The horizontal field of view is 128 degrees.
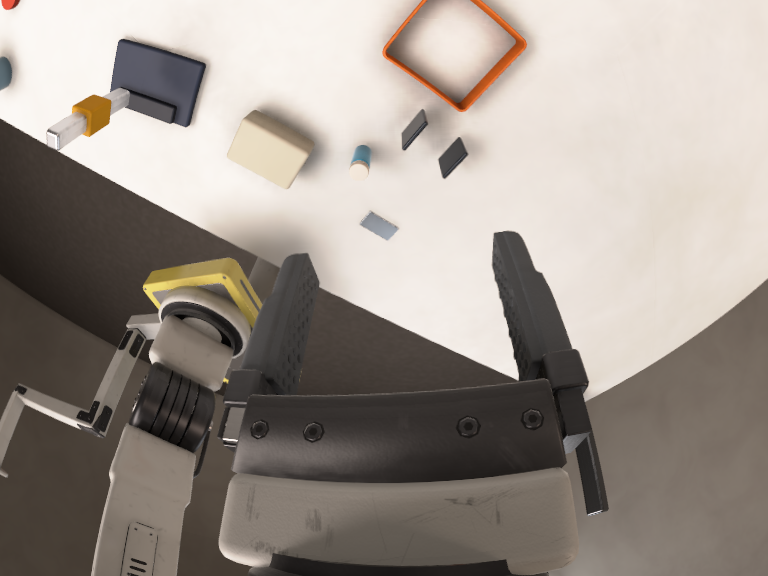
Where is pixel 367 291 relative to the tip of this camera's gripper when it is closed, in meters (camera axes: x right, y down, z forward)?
(-0.034, 0.017, 0.446)

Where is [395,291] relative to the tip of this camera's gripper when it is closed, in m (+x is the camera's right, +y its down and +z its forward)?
(0.013, 0.017, 0.444)

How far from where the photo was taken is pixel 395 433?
0.06 metres

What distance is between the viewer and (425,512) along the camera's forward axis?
0.05 meters

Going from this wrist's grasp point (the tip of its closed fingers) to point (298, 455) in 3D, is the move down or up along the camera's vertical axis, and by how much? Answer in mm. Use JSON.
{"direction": "down", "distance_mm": 45}

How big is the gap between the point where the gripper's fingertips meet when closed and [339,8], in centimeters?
31.9

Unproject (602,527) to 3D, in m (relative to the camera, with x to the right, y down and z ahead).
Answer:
(1.545, 1.693, 1.670)

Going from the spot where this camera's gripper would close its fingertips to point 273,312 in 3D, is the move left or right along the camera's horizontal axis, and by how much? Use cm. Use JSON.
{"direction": "left", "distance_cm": 4.2}

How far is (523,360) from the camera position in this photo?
8.7cm

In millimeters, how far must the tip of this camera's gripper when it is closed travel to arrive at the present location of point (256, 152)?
312

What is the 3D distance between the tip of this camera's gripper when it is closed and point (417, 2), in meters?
0.32

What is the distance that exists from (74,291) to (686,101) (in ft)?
11.08

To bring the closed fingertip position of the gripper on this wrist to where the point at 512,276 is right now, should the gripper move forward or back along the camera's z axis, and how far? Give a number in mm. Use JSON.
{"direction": "back", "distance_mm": 28}

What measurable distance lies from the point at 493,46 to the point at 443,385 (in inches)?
100.07

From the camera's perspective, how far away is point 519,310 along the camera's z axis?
0.09 metres

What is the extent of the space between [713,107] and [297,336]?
1.962 ft

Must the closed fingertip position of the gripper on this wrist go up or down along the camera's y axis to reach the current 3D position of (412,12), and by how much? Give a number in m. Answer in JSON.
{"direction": "up", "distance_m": 0.257}

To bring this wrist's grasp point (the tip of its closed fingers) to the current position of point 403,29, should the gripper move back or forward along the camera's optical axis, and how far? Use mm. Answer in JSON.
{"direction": "forward", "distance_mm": 161}

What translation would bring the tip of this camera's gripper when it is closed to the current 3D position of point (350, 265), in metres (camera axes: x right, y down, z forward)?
(-0.059, -0.024, 0.405)

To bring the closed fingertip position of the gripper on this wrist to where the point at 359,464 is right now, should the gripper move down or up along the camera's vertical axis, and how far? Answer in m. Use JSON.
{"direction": "down", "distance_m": 0.045}
